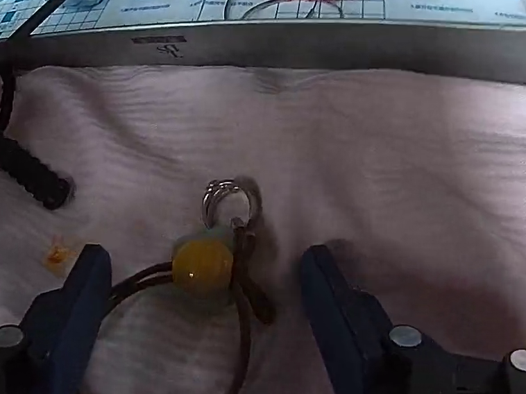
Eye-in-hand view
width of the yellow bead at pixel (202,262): 16 mm
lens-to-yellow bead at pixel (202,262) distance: 112 mm
